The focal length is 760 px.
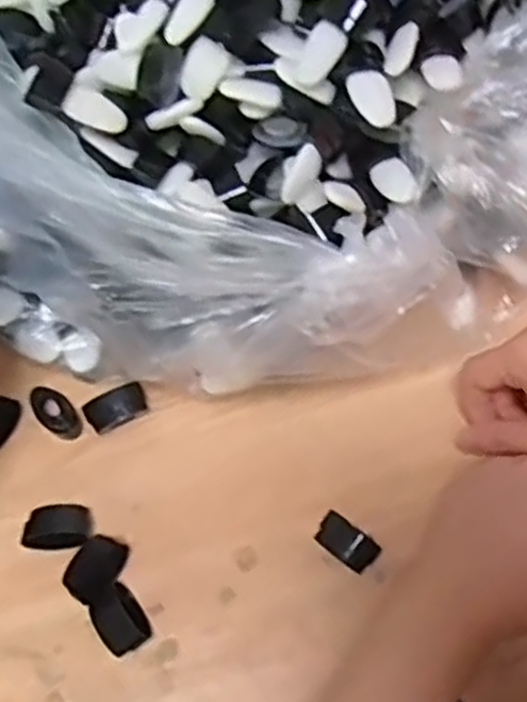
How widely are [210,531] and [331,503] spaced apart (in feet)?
0.22

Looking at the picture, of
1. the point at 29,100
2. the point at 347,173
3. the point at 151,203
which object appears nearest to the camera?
the point at 151,203

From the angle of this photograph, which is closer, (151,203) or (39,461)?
(151,203)

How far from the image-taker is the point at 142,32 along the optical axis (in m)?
0.43

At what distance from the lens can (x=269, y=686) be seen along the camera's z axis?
14.81 inches

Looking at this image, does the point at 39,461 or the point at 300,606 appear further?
the point at 39,461

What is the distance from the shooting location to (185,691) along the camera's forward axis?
381 mm

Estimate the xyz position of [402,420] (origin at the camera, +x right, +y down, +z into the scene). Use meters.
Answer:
(0.082, 0.041, 0.434)

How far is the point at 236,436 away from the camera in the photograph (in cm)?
44.3

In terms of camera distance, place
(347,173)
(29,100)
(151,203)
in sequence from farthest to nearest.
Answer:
1. (347,173)
2. (29,100)
3. (151,203)

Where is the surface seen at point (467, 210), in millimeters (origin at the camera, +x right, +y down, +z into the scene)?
(111, -75, 397)

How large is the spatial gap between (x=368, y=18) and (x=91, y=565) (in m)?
0.32

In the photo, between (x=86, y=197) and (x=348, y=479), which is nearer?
(x=86, y=197)

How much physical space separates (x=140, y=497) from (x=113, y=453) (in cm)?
3.1

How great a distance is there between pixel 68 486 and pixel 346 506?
155 millimetres

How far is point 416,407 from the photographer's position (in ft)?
1.43

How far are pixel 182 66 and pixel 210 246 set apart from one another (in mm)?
131

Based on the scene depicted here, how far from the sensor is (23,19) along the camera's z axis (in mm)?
480

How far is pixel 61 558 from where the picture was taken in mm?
420

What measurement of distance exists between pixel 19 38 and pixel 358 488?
33.7 cm

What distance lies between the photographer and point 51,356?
0.45 m

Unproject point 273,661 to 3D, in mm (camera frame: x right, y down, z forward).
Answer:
(6, 156, 382)

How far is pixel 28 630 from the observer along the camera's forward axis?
40.9cm
